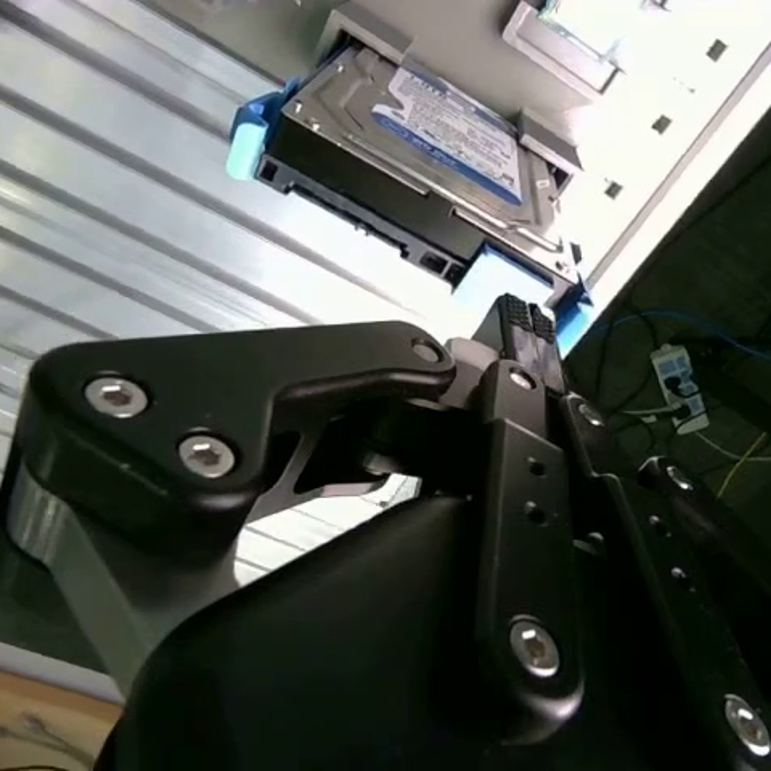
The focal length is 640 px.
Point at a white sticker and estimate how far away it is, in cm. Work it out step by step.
Position in the image: (440, 121)
Edges: (388, 89), (520, 170)
Span in the image = √((520 − 388)² + (170 − 89)²) = 155 px
True span ≈ 5.8 cm
Depth = focal length × true span / span in the image = 640 × 5.8 / 155 = 23.9 cm
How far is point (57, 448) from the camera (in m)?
0.067
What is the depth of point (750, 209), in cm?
117.0
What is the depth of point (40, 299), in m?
0.379
